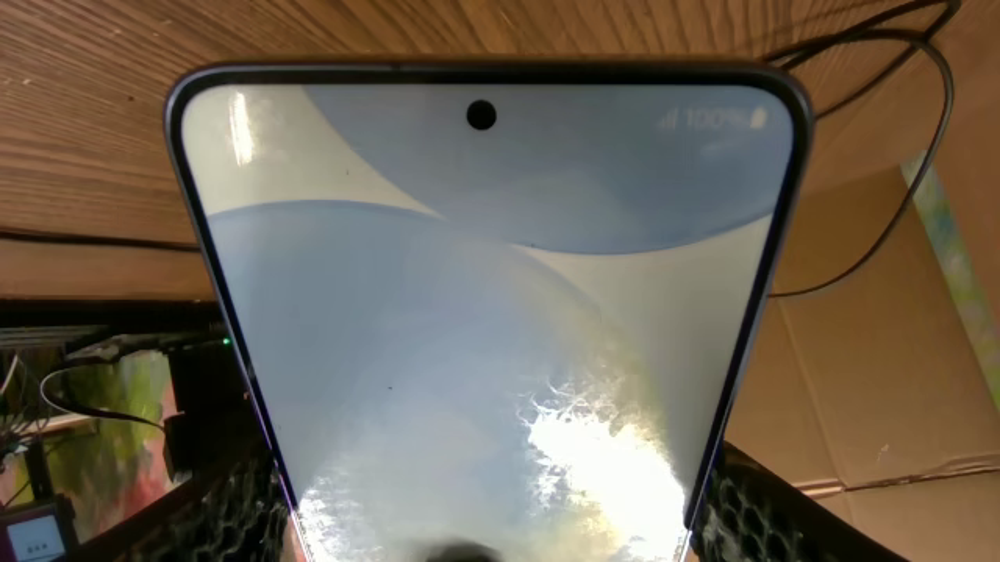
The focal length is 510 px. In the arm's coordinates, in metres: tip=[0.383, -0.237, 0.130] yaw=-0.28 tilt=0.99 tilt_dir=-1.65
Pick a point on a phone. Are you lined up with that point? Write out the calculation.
Phone: at (491, 227)
Spot straight below the gripper: (496, 461)
Offset right in the picture ≈ 0.010 m
Offset up in the picture ≈ 0.034 m
Picture right, in the arm's axes = (cos(yaw), sin(yaw)) = (cos(-0.28), sin(-0.28)) = (0.961, -0.276)
Picture up, in the arm's axes = (-sin(yaw), cos(yaw)) = (0.276, 0.961)
Move = offset right × picture right + offset up × picture up = 0.010 × (0.961, -0.276) + 0.034 × (0.276, 0.961) = (0.019, 0.030) m
Target = tip + move = (0.383, -0.237) + (0.019, 0.030) = (0.402, -0.207) m
Length of the move = √(0.019² + 0.030²) = 0.036 m
Lined up (within 0.02 m)? 0.036 ≥ 0.02, so no
